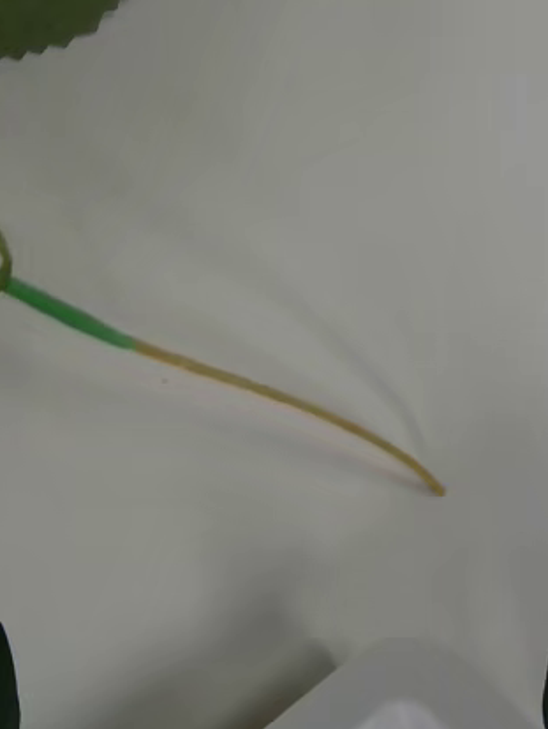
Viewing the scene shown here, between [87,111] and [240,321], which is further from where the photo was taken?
[240,321]

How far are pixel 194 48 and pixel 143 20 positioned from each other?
0.60 inches

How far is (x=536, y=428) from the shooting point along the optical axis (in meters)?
0.27

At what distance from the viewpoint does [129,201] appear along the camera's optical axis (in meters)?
0.18

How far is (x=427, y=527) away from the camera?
0.26 meters

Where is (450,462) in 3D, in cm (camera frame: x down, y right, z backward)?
(3.5, 6.3, -25.5)

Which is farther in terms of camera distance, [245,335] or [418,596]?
[418,596]

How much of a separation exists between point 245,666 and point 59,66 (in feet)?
0.62

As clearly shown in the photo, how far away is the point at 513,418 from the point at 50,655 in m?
0.18

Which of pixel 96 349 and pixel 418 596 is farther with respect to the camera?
pixel 418 596

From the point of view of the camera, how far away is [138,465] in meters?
0.20

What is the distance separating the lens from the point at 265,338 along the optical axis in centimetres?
20.9

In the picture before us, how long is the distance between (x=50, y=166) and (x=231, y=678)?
0.17m

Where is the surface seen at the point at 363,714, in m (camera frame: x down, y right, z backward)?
(0.100, 0.026, -0.207)

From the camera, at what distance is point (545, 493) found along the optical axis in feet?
0.93

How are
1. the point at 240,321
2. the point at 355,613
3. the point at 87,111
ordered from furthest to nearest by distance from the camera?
the point at 355,613 > the point at 240,321 > the point at 87,111

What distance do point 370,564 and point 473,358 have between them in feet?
0.27

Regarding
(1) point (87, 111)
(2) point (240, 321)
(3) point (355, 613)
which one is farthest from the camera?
(3) point (355, 613)

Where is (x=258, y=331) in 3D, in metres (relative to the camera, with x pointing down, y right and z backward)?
(-0.010, -0.005, -0.207)

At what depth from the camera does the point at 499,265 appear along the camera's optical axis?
24.7 cm

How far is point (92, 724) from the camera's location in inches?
8.23

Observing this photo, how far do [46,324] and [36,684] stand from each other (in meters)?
0.10

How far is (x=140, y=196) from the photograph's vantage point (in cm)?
18.2
